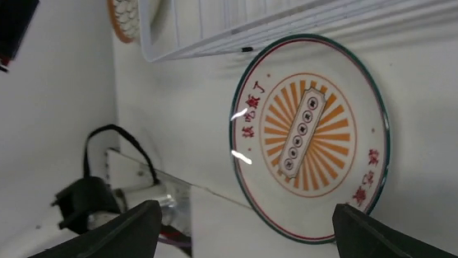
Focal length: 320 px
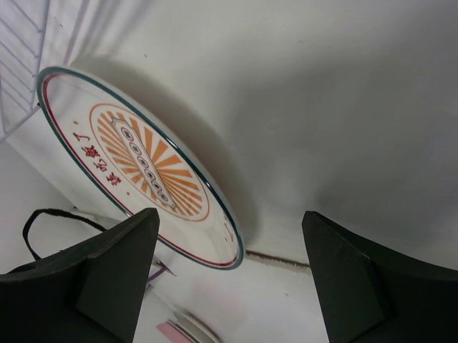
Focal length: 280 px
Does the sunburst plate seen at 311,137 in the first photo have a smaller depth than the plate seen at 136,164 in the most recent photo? No.
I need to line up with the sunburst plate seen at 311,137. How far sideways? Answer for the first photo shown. Right by 63 mm.
